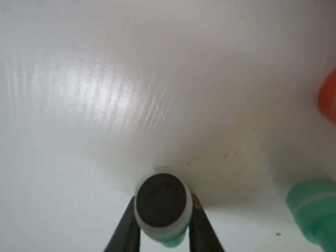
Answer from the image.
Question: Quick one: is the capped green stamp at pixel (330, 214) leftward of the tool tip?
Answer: no

